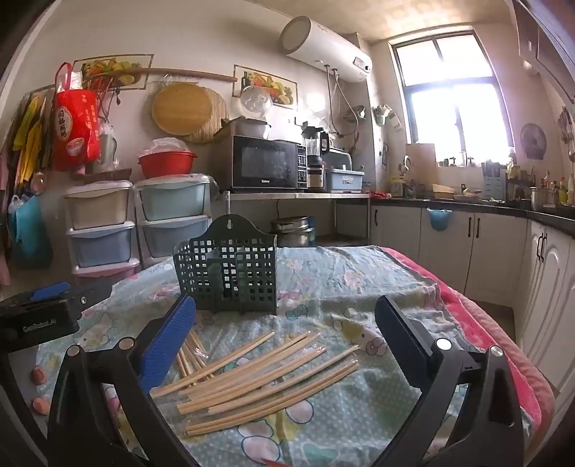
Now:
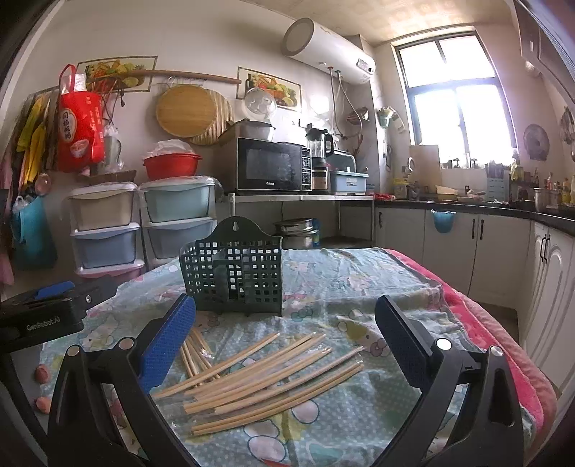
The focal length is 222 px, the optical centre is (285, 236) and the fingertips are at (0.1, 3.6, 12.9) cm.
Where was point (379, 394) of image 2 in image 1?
[375, 393]
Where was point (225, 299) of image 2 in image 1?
[219, 297]
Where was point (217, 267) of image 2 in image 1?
[211, 266]
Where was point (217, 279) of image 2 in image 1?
[211, 277]
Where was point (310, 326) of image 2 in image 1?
[305, 325]
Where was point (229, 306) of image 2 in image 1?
[224, 305]
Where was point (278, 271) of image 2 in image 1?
[272, 269]
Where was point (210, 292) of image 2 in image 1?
[205, 291]
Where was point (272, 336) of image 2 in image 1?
[267, 335]
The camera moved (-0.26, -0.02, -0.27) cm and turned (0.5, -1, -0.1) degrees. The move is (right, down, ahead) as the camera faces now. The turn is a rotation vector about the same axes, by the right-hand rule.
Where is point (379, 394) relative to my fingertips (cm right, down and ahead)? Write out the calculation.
Same point in image 1: (375, 393)
Lens distortion: too large to triangulate
Depth ≈ 16.2 cm
Right of the camera ≈ 9.3 cm
Down from the camera ≈ 15.6 cm
From the fingertips = (right, down, depth) - fingertips = (9.3, 15.6, 16.2) - (0.1, 3.6, 12.9) = (9.2, 12.0, 3.3) cm
If I closed now, would that point be between the fingertips? no
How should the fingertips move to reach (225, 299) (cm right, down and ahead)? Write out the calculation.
Same point in image 1: (219, 297)
Lens distortion: small
With the camera's turn undone = (219, 297) rotated by (-0.5, 1, 0.1) degrees = (223, 299)
Parallax in x = 223 - 225 = -2 px, too small to triangulate
Depth ≈ 35.6 cm
Right of the camera ≈ -10.2 cm
Down from the camera ≈ 10.7 cm
From the fingertips = (right, down, depth) - fingertips = (-10.2, 10.7, 35.6) - (0.1, 3.6, 12.9) = (-10.3, 7.1, 22.7) cm
If I closed now, would that point be between the fingertips? no
